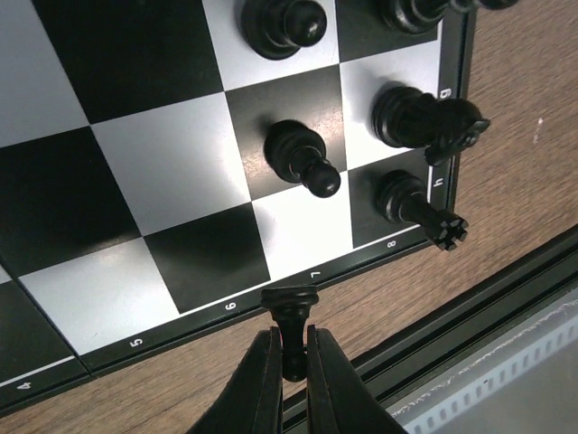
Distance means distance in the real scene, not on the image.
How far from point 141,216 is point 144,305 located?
0.030m

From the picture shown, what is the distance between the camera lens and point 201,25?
3.07 inches

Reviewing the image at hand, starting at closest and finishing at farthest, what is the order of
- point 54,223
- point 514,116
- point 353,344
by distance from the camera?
point 54,223 → point 514,116 → point 353,344

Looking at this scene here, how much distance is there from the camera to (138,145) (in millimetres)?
85

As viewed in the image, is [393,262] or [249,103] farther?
[393,262]

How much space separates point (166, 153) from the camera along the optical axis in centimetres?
8.8

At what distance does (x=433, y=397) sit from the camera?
9.36 inches

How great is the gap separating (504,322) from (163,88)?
0.817 ft

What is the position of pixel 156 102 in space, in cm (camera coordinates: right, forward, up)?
(-3.2, 8.2, 2.7)

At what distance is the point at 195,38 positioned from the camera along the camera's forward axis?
79mm

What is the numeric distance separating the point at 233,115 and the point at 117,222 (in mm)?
41

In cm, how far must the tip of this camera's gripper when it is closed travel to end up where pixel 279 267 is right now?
3.1

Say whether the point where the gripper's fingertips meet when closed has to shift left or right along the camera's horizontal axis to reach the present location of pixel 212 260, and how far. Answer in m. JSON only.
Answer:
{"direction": "left", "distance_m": 0.025}

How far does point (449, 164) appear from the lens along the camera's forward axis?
12.6 centimetres

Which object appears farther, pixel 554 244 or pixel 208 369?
pixel 554 244

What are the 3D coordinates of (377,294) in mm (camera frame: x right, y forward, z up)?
(42, 173, -36)

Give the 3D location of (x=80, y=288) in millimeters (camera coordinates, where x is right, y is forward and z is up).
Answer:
(-59, 97, -19)

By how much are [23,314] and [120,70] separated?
0.070m

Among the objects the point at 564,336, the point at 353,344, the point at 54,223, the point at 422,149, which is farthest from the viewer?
the point at 564,336

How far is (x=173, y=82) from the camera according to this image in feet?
0.267

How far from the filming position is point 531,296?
22.8 cm

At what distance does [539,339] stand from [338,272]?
218 mm

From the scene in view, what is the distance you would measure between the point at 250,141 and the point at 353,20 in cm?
4.0

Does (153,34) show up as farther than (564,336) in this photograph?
No

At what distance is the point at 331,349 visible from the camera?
0.077 m

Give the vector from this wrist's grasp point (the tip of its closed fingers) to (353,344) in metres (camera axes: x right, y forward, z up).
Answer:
(0.031, 0.090, -0.030)

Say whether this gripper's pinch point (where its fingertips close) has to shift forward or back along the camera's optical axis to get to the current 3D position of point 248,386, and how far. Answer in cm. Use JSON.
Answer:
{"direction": "back", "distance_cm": 3.3}
